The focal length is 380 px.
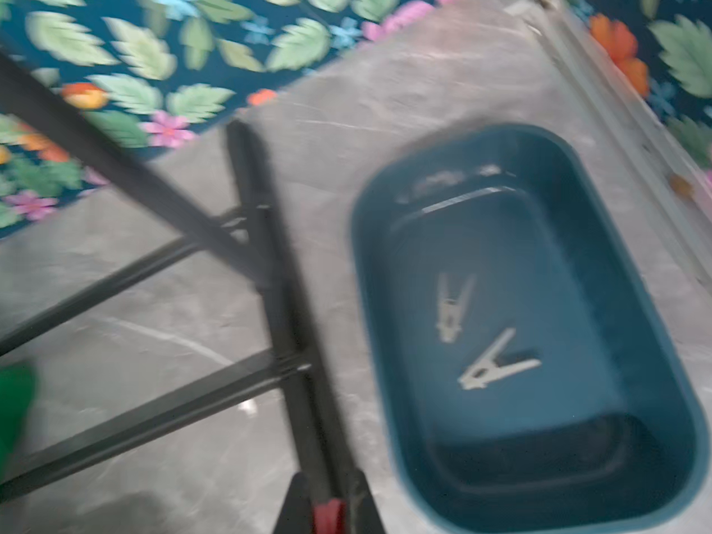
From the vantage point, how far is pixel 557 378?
0.933ft

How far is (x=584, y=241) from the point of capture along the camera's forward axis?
282mm

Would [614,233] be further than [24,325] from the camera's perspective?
No

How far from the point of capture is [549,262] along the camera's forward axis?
31.4cm

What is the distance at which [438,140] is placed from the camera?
1.269 ft

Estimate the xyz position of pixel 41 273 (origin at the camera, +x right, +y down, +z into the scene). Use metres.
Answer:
(-0.441, 0.008, 0.484)

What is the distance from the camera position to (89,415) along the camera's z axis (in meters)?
0.377

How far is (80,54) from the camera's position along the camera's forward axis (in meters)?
0.381

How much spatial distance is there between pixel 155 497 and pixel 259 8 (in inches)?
18.46

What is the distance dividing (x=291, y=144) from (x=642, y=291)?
13.53 inches

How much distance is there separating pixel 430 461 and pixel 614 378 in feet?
0.442

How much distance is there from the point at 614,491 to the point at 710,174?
244mm

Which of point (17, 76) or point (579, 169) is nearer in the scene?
point (17, 76)

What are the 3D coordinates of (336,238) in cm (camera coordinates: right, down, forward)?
(-2.0, -2.6, 37.5)

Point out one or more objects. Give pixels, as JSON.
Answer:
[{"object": "dark blue bin", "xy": [548, 510]}]

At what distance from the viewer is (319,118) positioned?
0.437 m

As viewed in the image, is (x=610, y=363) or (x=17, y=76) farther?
(x=610, y=363)

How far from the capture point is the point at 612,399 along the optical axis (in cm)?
27.1
